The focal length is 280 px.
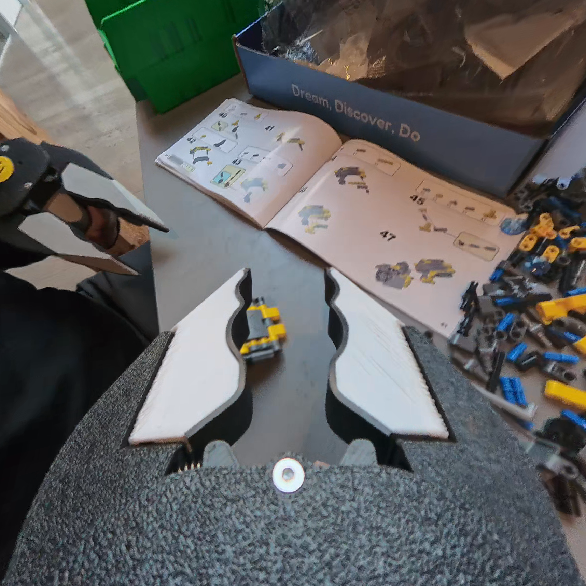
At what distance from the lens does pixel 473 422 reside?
65mm

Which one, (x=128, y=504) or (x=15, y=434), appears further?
(x=15, y=434)

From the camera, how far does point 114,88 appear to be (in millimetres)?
1925

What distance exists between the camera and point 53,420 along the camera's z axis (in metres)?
0.211

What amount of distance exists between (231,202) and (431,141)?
183 millimetres

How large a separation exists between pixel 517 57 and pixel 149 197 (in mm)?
339

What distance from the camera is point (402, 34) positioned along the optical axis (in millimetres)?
234

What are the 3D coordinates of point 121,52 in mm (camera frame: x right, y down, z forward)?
(-190, -265, 309)

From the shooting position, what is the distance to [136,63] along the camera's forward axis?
32.3 centimetres

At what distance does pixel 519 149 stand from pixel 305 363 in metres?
0.211

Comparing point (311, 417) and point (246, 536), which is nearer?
point (246, 536)

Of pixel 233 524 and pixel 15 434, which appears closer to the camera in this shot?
pixel 233 524

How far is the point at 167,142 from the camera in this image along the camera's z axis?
352mm

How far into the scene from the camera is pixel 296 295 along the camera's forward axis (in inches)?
8.96

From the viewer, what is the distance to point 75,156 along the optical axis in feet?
0.815

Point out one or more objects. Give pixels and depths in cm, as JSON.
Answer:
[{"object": "grey table", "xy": [211, 254], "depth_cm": 26.2}]

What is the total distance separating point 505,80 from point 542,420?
21.9 cm

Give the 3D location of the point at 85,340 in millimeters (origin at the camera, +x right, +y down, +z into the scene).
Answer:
(-213, 50, 278)
